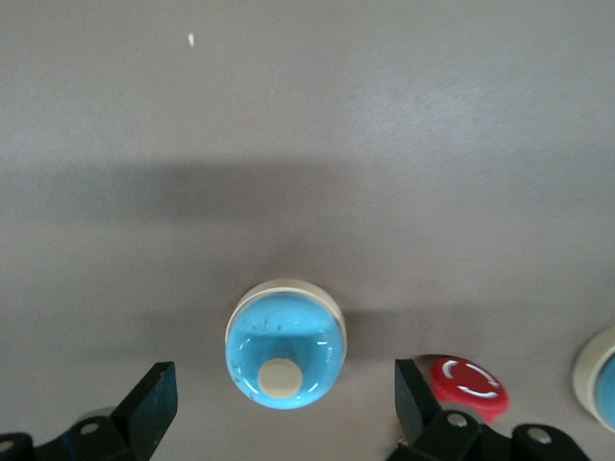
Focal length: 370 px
Input: Tap the blue bell located at (x=284, y=345) on its right side, camera view. Does the blue bell located at (x=284, y=345) end up farther or closer, relative to the red button located at (x=467, y=385)?
Output: farther
Input: If something is placed just right of the red button located at (x=467, y=385) in the picture, is it on the side of the red button located at (x=467, y=385) that faces the blue bell located at (x=284, y=345)?
Output: no
